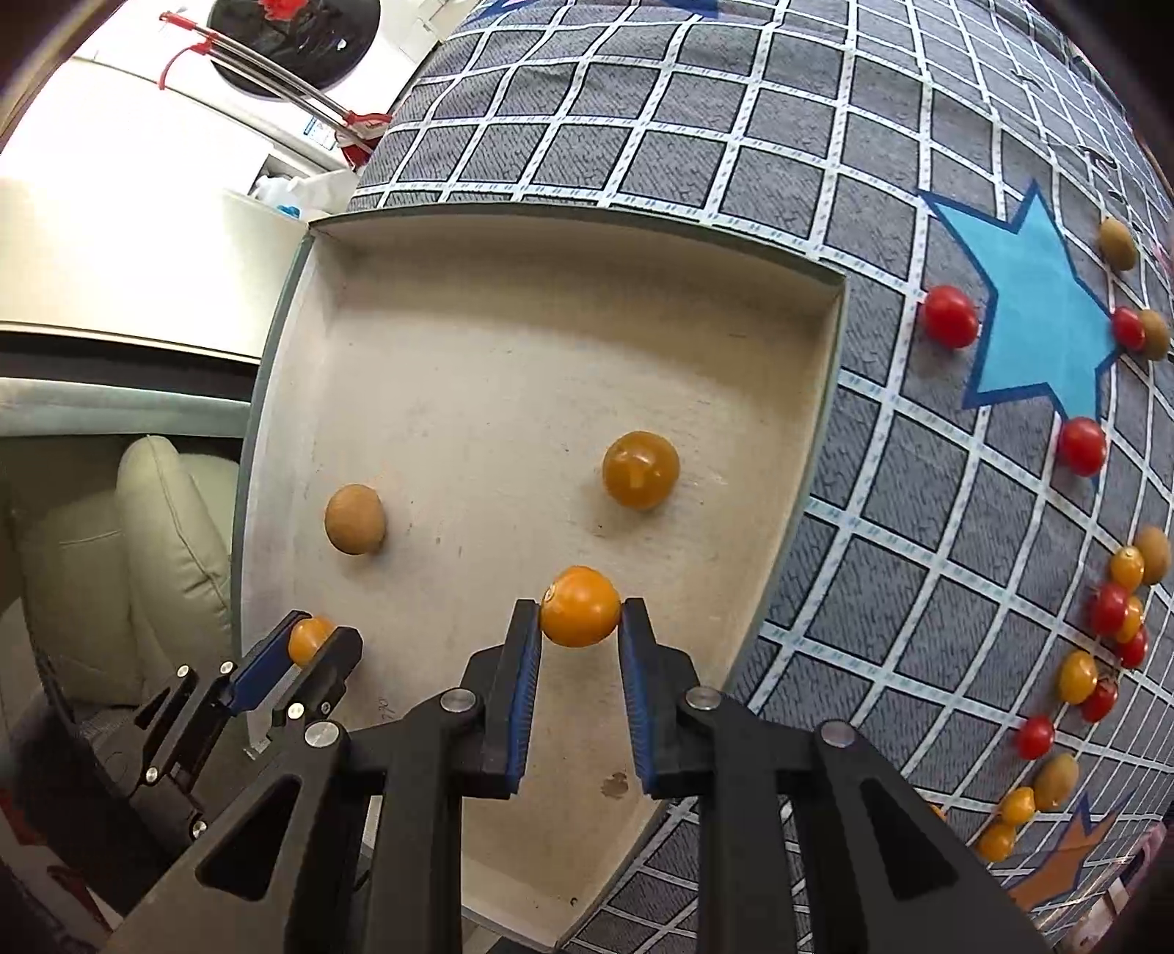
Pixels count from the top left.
Question: Dragging the brown fruit seen at (x=356, y=525) to the right in the image: toward the centre or away from the centre?
Answer: toward the centre

Question: To put the small orange fruit seen at (x=580, y=604) on the opposite side of the brown fruit seen at (x=356, y=525) in the camera's view, should it be moved left or right?
Answer: left

